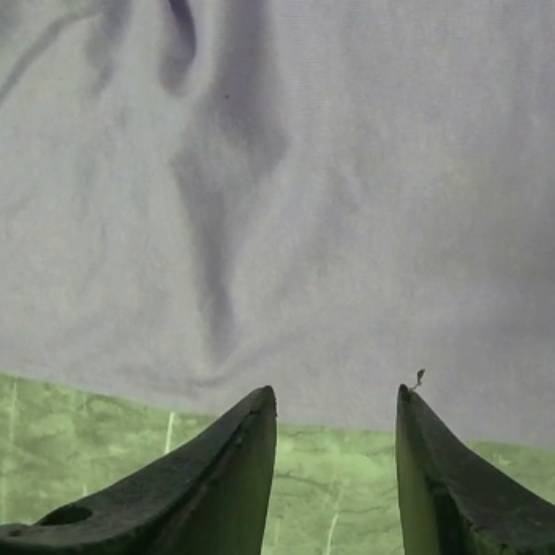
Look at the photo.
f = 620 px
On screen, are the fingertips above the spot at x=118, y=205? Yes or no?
No
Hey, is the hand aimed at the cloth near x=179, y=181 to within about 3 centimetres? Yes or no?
No
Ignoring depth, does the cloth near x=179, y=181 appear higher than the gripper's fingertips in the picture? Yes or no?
Yes
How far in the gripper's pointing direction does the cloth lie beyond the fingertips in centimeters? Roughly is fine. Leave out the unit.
8
